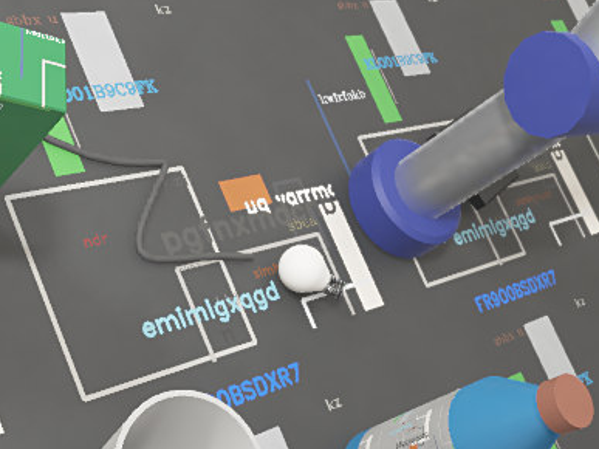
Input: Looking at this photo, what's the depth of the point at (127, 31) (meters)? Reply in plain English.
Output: The point at (127, 31) sits about 0.723 meters away.
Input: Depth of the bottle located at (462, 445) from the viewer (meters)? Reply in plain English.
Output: Close to 0.597 meters.
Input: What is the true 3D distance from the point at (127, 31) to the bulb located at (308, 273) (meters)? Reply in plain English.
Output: Approximately 0.203 meters.
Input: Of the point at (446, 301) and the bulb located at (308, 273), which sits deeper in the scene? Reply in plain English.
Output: The point at (446, 301) is further.
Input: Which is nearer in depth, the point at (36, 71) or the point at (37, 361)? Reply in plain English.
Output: The closer one is the point at (36, 71).
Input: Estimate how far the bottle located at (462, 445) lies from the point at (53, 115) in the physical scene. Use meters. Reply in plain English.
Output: I'd say 0.290 meters.
